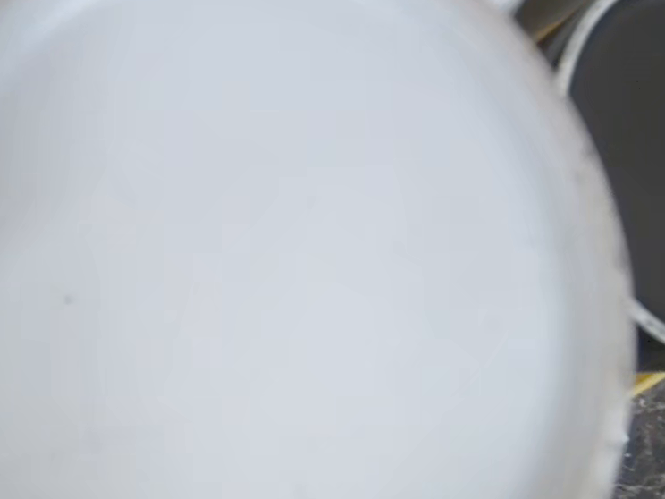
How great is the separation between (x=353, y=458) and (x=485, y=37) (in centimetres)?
3.8

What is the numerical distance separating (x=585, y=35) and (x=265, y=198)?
0.108m

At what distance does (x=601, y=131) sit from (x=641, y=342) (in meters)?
0.040

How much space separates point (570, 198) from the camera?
2.51 inches

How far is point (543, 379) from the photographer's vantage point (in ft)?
0.193

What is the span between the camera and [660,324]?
134 mm

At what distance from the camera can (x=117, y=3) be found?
5.1 cm

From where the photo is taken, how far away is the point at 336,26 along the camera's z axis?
0.059 m

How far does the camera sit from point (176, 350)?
0.047 metres

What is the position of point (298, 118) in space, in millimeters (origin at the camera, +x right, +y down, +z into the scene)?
(-4, -11, 56)

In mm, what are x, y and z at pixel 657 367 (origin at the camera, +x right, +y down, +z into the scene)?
(65, 24, 143)

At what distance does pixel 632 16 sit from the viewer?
0.483ft

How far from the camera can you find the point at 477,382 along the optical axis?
5.6cm

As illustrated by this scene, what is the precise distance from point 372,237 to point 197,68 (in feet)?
0.068

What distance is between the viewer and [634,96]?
5.70 inches

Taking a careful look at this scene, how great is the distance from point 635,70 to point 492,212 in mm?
101

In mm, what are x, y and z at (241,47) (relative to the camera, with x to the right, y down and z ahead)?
(-8, -16, 55)
